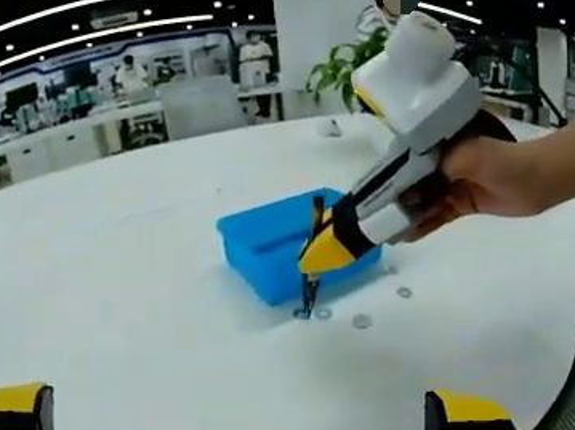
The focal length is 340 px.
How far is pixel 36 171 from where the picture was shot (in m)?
2.113

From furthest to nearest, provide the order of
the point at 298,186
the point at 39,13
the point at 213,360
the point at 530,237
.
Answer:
the point at 39,13, the point at 298,186, the point at 530,237, the point at 213,360

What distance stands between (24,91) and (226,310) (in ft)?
18.781

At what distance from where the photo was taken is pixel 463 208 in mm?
245

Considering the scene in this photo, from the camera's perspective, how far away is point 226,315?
0.314 meters

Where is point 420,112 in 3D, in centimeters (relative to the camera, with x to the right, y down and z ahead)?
(8.0, -6.0, 18.3)

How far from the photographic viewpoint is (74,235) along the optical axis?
483mm

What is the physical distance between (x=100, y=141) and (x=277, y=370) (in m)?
2.801

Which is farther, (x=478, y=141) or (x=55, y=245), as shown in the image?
(x=55, y=245)

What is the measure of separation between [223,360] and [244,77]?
362.7 centimetres

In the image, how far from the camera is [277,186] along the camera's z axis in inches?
24.62

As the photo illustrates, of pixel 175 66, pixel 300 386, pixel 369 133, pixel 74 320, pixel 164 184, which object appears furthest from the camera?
pixel 175 66

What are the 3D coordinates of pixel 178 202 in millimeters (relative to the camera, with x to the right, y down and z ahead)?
(-195, -24, 586)

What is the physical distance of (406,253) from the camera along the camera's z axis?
39.8 centimetres

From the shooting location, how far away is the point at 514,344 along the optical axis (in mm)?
245

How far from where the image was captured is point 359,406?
0.707ft

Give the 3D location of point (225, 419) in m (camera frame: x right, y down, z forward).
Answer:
(-0.041, 0.147, 0.208)

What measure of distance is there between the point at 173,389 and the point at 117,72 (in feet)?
17.504

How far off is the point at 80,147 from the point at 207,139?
6.063 ft

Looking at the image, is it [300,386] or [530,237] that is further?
[530,237]

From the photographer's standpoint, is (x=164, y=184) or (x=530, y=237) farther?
(x=164, y=184)

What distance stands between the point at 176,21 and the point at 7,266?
528.0 cm

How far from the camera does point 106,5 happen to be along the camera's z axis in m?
3.893
